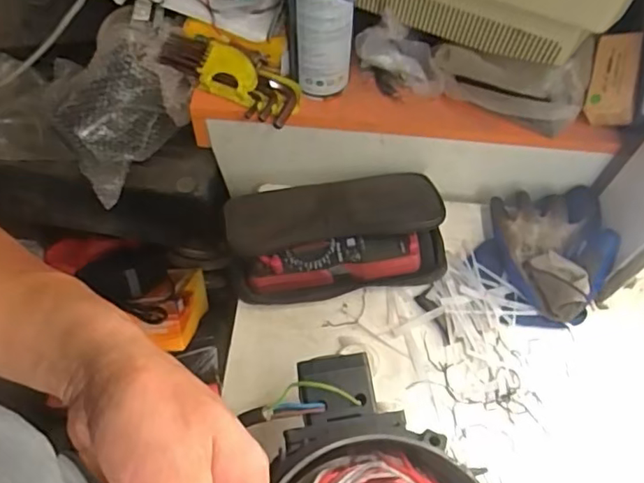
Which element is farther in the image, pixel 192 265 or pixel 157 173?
pixel 192 265

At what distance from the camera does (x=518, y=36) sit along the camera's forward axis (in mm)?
515

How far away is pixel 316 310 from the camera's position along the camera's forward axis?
60.8cm

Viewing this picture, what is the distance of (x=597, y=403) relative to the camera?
57.3 centimetres

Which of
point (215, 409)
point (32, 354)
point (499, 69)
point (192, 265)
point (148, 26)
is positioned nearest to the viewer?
point (215, 409)

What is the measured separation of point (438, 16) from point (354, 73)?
0.122 meters

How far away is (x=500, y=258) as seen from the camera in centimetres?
62.3

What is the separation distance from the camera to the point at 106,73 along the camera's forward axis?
61.6 centimetres

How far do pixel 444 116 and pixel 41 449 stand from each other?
48.2 centimetres

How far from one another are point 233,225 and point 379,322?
0.621 feet

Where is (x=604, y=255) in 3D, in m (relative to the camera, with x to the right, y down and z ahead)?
(0.301, 0.015, 0.593)

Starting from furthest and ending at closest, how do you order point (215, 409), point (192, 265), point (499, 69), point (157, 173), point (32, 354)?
point (192, 265) > point (157, 173) > point (499, 69) > point (32, 354) > point (215, 409)

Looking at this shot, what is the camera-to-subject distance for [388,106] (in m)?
0.615

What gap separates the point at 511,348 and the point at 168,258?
0.586 m

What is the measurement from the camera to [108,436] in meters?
0.223

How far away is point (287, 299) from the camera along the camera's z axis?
60.5 cm

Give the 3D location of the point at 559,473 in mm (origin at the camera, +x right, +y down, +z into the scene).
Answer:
(230, 224, 537)

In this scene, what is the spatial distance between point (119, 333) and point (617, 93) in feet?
1.734

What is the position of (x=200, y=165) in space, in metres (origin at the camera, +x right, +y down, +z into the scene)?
(-0.159, -0.100, 0.725)

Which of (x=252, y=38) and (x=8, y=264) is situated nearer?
(x=8, y=264)

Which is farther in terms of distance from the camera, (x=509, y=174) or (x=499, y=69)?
(x=509, y=174)

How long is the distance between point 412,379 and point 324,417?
7.29 inches

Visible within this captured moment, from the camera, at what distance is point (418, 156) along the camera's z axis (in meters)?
0.643
